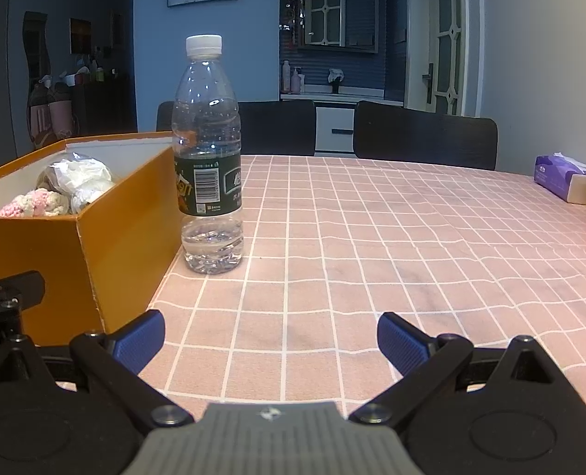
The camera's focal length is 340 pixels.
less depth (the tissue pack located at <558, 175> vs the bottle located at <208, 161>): bottle
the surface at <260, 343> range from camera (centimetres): 25.6
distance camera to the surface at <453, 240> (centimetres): 42.9
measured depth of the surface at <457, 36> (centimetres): 140.1
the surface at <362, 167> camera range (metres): 0.717
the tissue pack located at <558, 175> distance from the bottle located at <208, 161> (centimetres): 79.0
